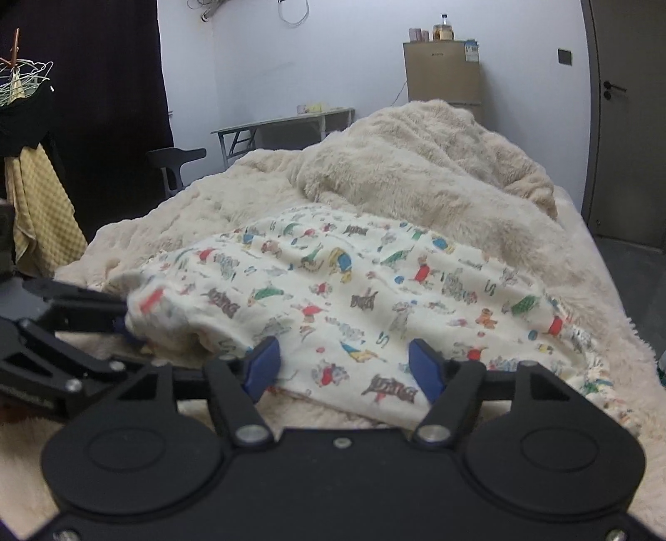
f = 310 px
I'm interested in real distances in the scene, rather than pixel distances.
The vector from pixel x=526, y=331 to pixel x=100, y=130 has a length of 2.24 m.
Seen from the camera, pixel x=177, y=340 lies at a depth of 0.18 m.
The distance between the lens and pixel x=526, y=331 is 0.20 m.
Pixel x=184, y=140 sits 2.11 m from the camera.
